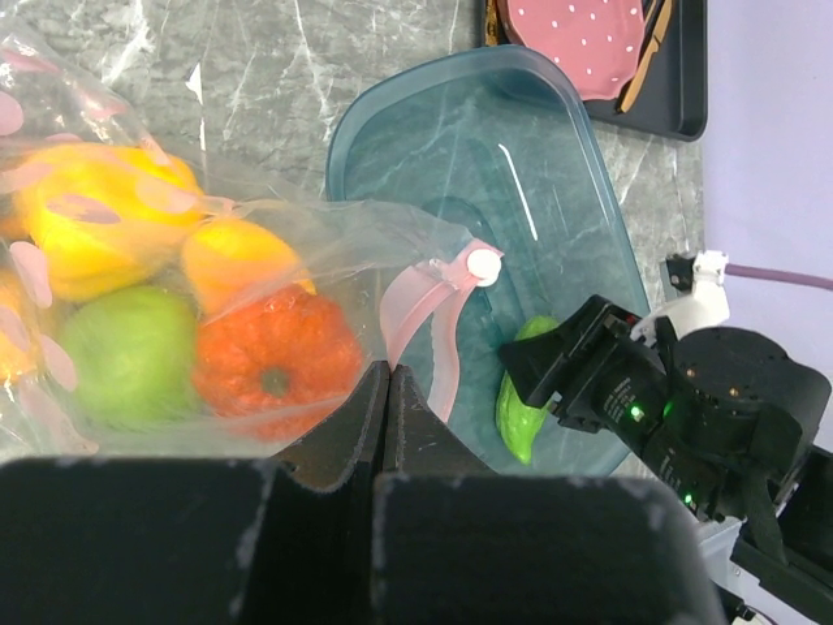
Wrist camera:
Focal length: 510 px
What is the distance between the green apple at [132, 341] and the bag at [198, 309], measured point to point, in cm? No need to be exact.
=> 3
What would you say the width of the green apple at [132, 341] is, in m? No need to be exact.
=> 0.06
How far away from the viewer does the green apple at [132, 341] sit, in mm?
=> 250
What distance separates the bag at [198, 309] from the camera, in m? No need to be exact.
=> 0.26
